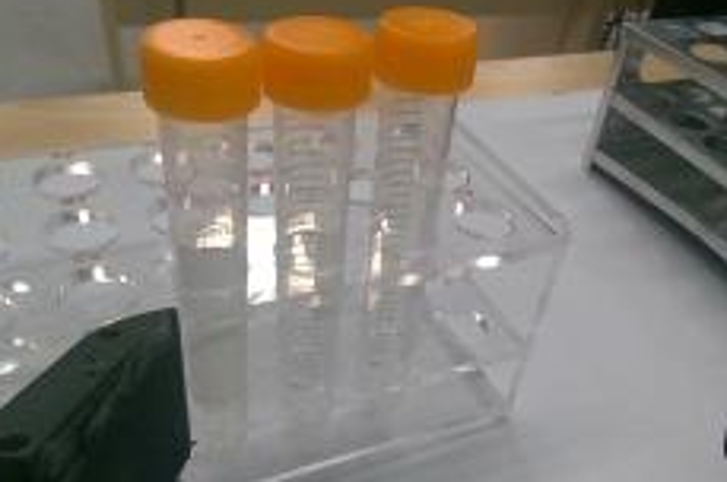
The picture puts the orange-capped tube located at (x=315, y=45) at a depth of 12.3 cm.
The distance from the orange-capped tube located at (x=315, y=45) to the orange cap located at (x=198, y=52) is 2.1 cm.
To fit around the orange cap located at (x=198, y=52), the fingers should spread 2.0 cm.
